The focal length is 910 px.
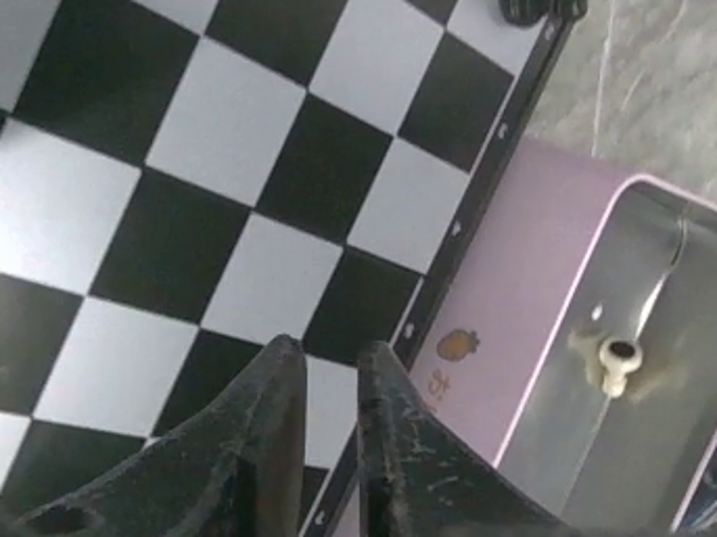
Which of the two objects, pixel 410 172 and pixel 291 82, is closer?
pixel 291 82

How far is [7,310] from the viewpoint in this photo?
19.8 centimetres

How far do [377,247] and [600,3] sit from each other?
11.7 centimetres

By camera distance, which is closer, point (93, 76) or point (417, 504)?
point (417, 504)

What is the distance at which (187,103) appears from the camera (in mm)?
205

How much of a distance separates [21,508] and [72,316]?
50 millimetres

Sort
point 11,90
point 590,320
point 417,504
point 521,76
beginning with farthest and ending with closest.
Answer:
point 590,320 → point 521,76 → point 11,90 → point 417,504

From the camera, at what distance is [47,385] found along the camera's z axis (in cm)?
20.9

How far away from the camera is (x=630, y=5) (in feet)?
0.987

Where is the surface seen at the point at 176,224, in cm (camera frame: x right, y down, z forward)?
(-4.3, -1.0, 21.4)

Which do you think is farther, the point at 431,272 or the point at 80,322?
the point at 431,272

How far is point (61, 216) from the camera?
197 mm

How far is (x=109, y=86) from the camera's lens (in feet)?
0.634

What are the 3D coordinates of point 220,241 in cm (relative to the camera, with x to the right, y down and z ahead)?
(-3.4, -0.7, 22.2)

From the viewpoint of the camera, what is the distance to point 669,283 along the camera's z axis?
0.356 meters

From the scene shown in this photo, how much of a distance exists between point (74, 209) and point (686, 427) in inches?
9.55

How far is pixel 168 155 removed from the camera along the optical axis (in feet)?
0.678

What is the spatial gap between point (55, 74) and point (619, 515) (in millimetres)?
270

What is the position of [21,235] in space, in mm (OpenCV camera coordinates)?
(-72, -7, 194)

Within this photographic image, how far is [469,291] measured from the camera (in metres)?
0.280

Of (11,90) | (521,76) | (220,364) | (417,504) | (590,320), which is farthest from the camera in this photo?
(590,320)

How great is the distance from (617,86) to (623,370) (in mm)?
115
